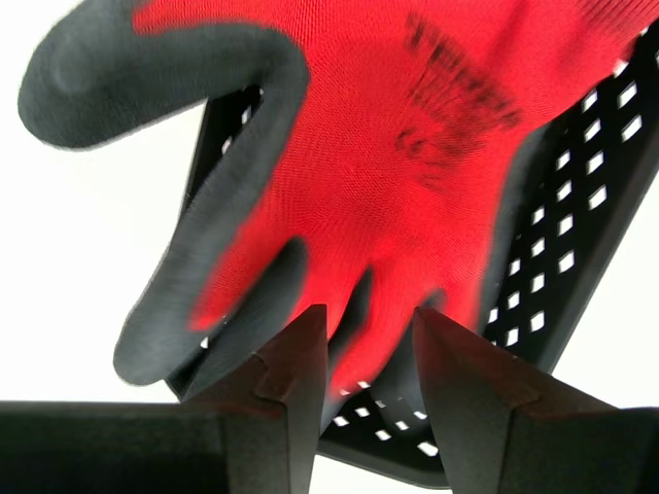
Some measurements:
> What's the camera's distance to pixel (487, 367) in cm? Number only.
6.9
> I'd like the distance from the camera to pixel (439, 415). Report lengths in cm. Number only.
8.5
> Tell me if pixel (270, 437) is nearer to the camera than 10 cm. Return a boolean.
true
> Depth reading at pixel (36, 421) in cm? Number only.
3.4
> Estimate the camera's range to pixel (315, 313). Report lengths in cm. Number only.
9.9
